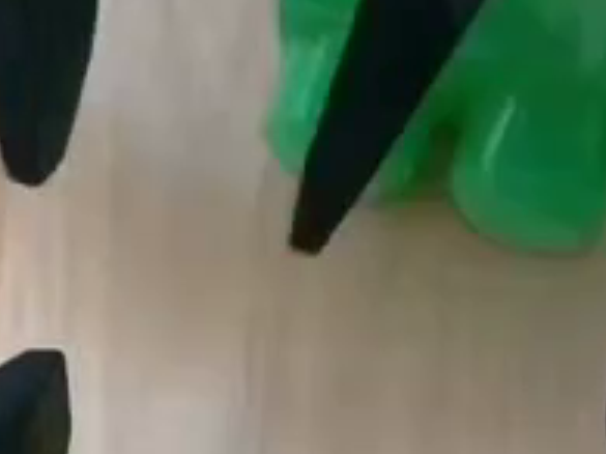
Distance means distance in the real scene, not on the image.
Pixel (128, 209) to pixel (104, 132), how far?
1.7 cm.
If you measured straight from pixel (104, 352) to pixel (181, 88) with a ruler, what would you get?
5.2 cm.
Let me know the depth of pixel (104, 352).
16.8 cm.
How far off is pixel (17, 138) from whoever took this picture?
12.4 cm.
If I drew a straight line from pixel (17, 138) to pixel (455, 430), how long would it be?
8.4 cm.
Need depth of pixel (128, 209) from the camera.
17.8 cm.
